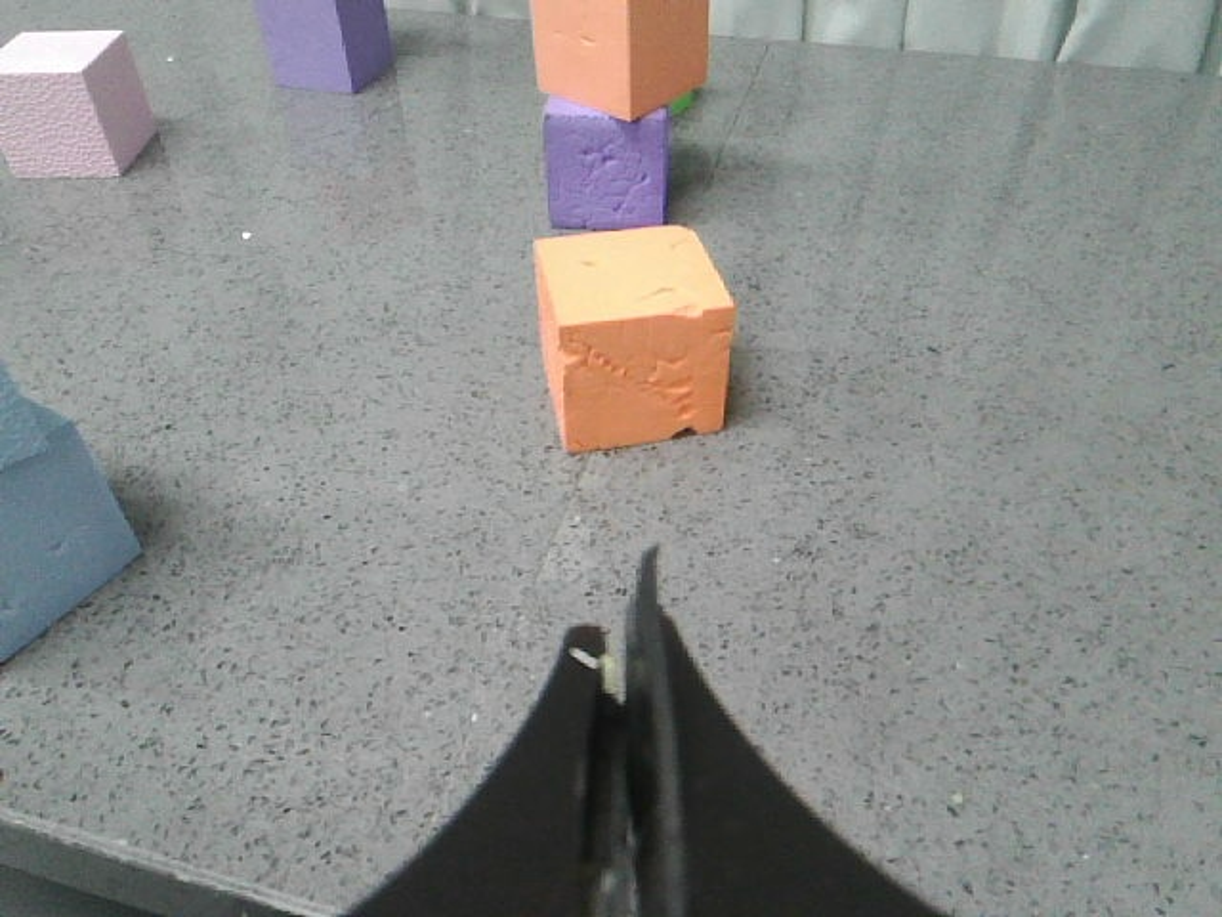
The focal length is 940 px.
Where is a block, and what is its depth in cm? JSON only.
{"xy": [634, 300], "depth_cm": 32.9}
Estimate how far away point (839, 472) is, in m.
0.35
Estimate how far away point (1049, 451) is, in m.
0.35
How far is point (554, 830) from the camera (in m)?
0.07
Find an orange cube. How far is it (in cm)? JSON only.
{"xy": [621, 58], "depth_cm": 41.9}
